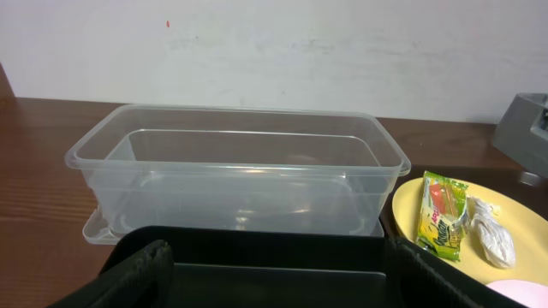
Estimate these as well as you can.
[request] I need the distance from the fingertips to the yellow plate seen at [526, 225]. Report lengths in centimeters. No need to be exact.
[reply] About 39 centimeters
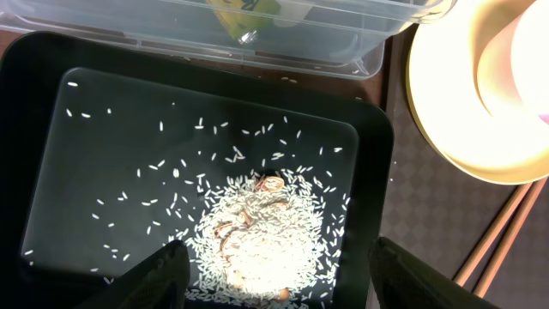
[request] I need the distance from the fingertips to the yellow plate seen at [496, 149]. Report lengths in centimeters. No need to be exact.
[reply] About 27 centimeters
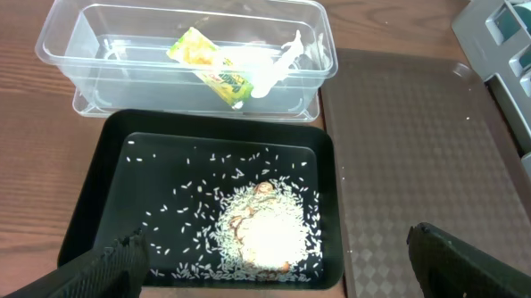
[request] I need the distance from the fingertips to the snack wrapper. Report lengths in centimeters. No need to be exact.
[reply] About 37 centimeters
